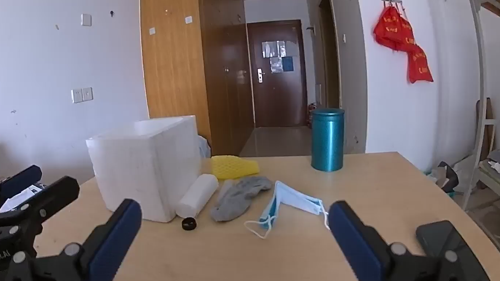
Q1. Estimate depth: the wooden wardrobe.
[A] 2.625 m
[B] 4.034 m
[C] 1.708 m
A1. [C] 1.708 m

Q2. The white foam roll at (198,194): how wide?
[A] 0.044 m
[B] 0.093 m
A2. [A] 0.044 m

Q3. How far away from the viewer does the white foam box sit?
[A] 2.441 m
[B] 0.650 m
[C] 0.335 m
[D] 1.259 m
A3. [C] 0.335 m

